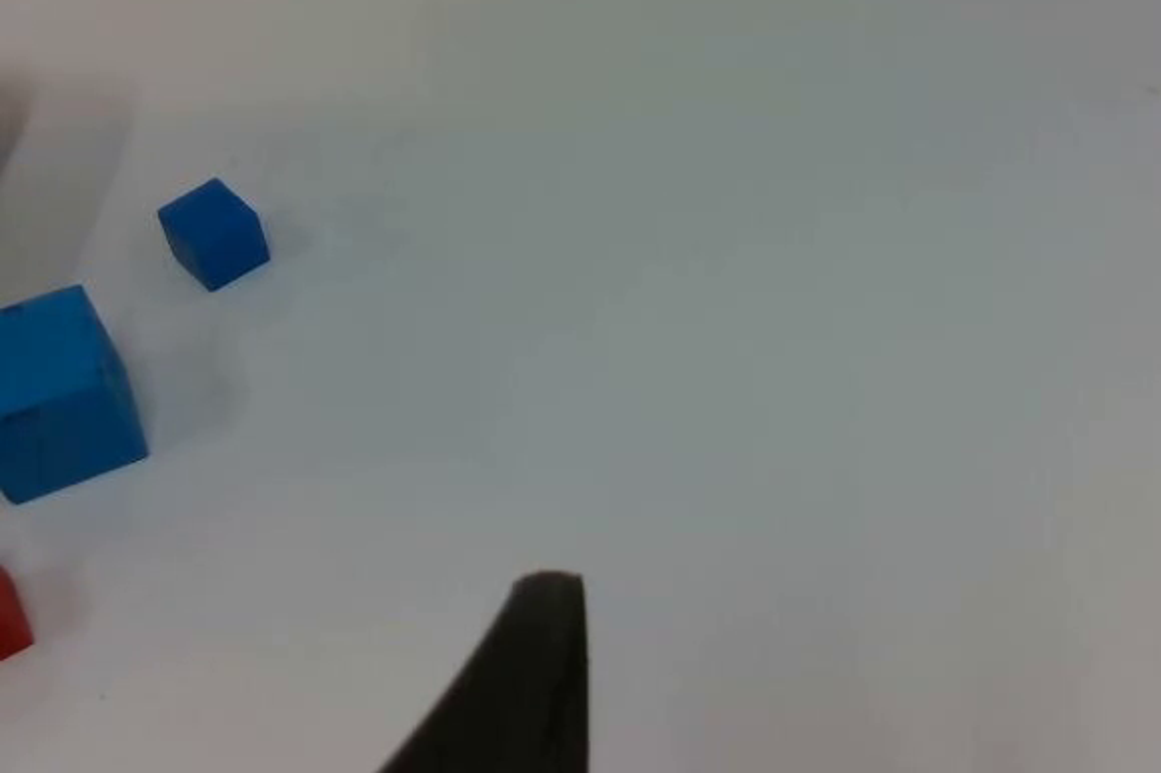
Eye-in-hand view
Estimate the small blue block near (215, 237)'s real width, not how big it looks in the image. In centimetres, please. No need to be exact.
My estimate is 4cm.

